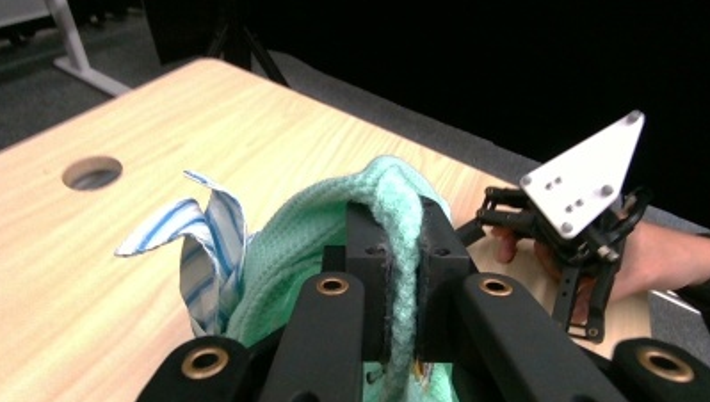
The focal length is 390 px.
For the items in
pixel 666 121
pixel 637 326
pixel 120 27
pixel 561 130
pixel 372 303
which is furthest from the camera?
pixel 120 27

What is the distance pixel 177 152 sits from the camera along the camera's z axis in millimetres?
403

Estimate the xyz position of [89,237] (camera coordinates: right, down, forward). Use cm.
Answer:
(-21.9, 3.0, 31.7)

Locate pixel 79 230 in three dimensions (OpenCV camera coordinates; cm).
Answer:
(-23.0, 2.4, 32.0)

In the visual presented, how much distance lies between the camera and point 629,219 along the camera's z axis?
24.4cm

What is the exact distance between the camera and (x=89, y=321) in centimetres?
27.0

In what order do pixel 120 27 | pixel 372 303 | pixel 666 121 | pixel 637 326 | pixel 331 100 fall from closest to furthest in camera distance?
1. pixel 372 303
2. pixel 637 326
3. pixel 666 121
4. pixel 331 100
5. pixel 120 27

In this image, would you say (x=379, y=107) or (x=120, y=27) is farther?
(x=120, y=27)

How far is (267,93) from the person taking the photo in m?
0.506

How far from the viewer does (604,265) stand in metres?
0.276

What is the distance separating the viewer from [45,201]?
33.4 cm

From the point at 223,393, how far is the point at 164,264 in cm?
29.5

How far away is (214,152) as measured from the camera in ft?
1.353

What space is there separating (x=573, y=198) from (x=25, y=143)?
1.604 feet

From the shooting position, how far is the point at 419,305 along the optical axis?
0.082 meters

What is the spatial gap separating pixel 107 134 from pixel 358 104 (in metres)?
1.446

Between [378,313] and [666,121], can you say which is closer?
[378,313]

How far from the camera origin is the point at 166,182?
0.372 metres

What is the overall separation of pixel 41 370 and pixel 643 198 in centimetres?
41.2

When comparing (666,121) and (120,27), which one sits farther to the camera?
(120,27)

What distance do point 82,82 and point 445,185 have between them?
172.8 centimetres

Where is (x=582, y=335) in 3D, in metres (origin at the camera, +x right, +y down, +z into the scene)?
(0.188, 0.111, 0.317)

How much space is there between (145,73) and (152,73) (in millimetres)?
29
